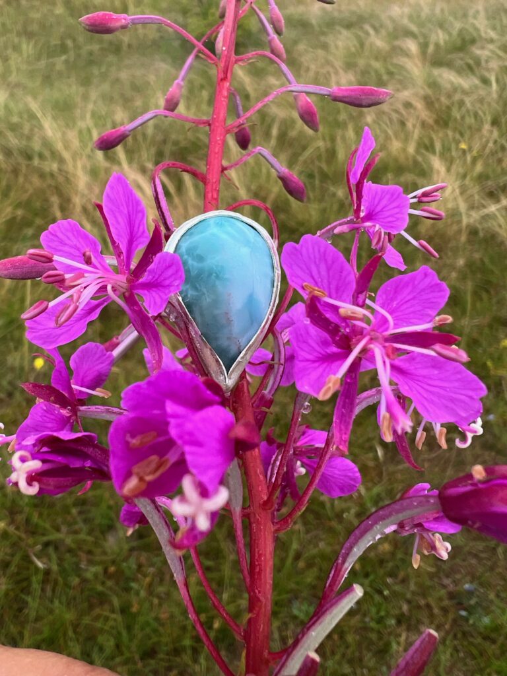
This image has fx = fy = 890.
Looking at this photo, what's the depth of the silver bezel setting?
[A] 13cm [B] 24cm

A

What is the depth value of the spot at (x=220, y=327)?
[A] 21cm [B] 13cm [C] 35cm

B

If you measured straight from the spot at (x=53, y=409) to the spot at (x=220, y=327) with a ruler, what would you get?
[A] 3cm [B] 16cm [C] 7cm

A

